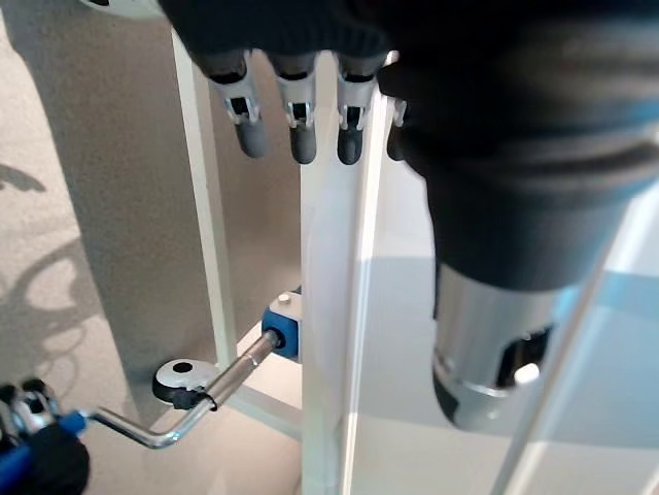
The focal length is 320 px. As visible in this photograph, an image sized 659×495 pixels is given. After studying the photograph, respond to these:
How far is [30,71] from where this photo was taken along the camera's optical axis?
370 millimetres

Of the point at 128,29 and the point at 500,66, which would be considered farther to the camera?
the point at 128,29

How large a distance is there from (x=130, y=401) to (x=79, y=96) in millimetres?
478

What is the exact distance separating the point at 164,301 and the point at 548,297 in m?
0.628

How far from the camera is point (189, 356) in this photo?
655mm

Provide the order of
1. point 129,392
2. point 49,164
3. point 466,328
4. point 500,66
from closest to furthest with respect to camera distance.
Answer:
point 500,66 < point 466,328 < point 49,164 < point 129,392

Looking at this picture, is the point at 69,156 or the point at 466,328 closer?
the point at 466,328

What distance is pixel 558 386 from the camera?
182 mm

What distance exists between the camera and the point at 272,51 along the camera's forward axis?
0.073 m

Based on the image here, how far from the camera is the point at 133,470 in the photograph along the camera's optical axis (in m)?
0.594

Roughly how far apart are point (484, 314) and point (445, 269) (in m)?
0.012

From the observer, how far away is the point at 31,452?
267 mm

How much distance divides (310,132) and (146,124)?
44.4 centimetres

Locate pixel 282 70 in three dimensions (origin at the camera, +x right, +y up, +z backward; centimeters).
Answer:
(-2.3, 8.1, -13.5)

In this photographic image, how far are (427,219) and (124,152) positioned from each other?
484mm

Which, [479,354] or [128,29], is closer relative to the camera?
[479,354]

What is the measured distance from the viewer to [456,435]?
0.727ft

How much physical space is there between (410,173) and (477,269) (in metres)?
0.131

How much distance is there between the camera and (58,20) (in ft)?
1.245

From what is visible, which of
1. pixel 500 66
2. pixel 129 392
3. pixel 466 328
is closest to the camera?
pixel 500 66

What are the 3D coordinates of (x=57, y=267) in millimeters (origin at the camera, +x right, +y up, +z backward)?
(-380, -5, -434)

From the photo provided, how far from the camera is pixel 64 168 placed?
41.7cm

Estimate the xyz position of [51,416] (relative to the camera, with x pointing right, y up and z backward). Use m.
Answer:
(-0.267, -0.142, -0.296)
